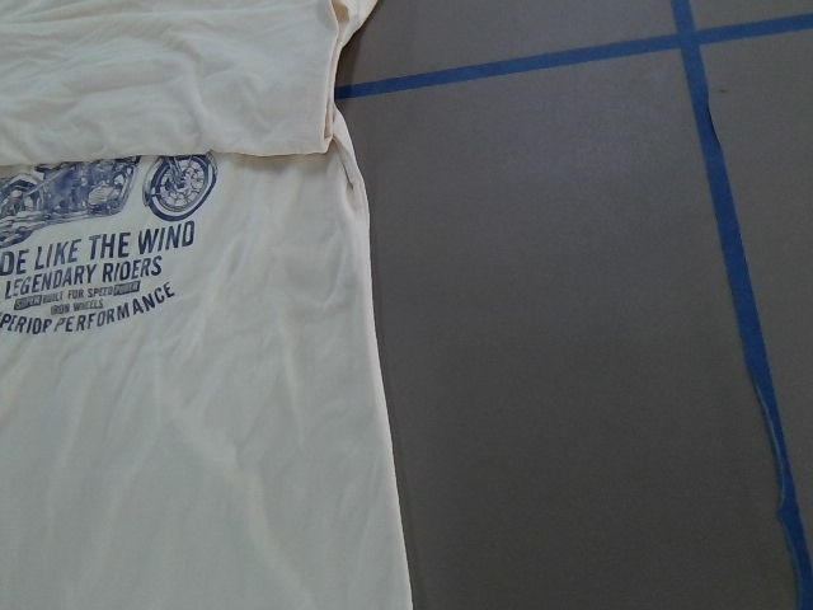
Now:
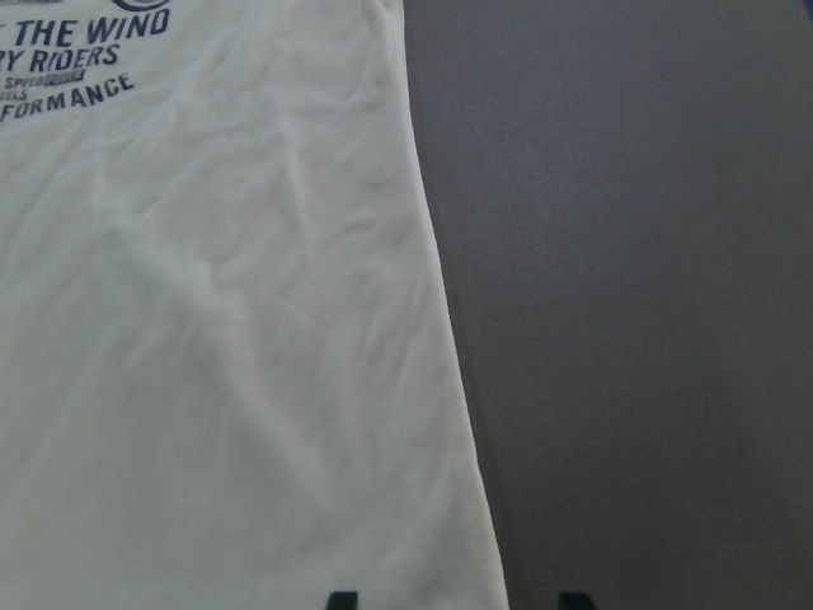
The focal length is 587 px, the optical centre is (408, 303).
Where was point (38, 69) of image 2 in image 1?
[108, 279]
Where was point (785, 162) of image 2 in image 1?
[665, 349]
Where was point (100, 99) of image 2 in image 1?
[153, 306]
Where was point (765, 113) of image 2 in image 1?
[655, 301]
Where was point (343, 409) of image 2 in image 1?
[324, 562]
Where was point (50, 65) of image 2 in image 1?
[115, 275]
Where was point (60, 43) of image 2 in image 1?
[120, 255]
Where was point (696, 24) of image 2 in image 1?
[608, 210]
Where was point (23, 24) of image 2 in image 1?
[93, 239]
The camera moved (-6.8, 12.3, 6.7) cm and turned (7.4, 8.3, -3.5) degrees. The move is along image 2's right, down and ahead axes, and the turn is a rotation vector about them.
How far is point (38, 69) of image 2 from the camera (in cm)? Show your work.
In image 1: (108, 279)
Lens distortion: small
Corrected for the turn = (108, 279) rotated by (-7.4, -8.3, 3.5) degrees = (-9, 334)
Parallax in y = 334 - 69 = 265 px
Pixels from centre = 334 - 303 = 31 px
Depth = (focal length · move down - pixels from centre · move ahead) / parallax = (587 · 12.3 - 31 · 6.7) / 265 = (7220.1 - 207.7) / 265 = 7012.4 / 265 = 26.5 cm
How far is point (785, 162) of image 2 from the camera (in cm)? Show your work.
In image 1: (665, 349)
Lens distortion: small
Corrected for the turn = (665, 349) rotated by (-7.4, -8.3, 3.5) degrees = (568, 435)
Parallax in y = 435 - 162 = 273 px
Pixels from centre = 435 - 303 = 132 px
Depth = (focal length · move down - pixels from centre · move ahead) / parallax = (587 · 12.3 - 132 · 6.7) / 273 = (7220.1 - 884.4) / 273 = 6335.7 / 273 = 23.2 cm
